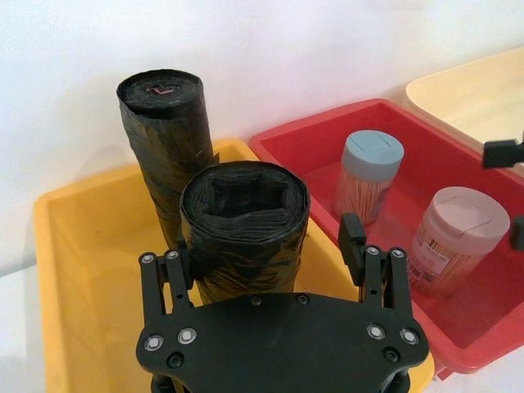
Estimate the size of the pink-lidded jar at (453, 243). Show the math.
True size ≈ 9.1 cm
Edge pixels: (426, 293), (481, 193)
Size in the image = sqrt((481 - 426)^2 + (293 - 193)^2) = 114 px
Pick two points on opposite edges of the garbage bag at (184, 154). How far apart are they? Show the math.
True size ≈ 4.4 cm
Edge pixels: (139, 164), (211, 149)
Size in the image = sqrt((211 - 139)^2 + (164 - 149)^2) = 74 px
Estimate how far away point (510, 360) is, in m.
0.24
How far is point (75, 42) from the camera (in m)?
0.20
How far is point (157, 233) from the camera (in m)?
0.31
